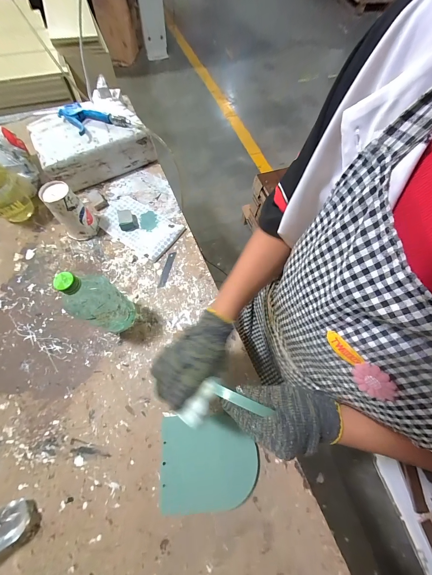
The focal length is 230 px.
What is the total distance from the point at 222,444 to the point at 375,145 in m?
0.500

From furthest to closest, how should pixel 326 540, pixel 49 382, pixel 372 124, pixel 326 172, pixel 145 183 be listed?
pixel 145 183 → pixel 49 382 → pixel 326 540 → pixel 326 172 → pixel 372 124

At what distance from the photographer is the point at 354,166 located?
7.68 inches

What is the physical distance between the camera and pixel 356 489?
1148 millimetres

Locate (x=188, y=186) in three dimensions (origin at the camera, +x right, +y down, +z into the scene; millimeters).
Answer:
(-214, -795, 1822)

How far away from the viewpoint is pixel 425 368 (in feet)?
0.610

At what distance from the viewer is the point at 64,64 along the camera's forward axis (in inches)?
50.10

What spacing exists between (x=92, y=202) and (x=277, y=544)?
0.839m

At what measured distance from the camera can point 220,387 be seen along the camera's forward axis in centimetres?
30.3

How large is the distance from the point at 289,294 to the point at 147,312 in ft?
1.132

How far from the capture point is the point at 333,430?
0.297 meters

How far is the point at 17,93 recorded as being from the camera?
1101 mm

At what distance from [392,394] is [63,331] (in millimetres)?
592

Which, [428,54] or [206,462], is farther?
[206,462]

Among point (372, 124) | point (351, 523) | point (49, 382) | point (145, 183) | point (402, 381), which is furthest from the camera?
point (351, 523)

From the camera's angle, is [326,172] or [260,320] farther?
[260,320]

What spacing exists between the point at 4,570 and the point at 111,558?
169 mm

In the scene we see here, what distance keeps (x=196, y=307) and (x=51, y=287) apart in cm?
36.2

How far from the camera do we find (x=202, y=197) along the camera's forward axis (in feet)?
5.940

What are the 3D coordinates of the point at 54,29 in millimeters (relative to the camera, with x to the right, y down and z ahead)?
(-890, -1426, 1285)

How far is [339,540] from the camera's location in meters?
1.037

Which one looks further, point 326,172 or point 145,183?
point 145,183

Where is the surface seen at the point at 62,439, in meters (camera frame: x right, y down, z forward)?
(-0.291, 0.289, 0.442)
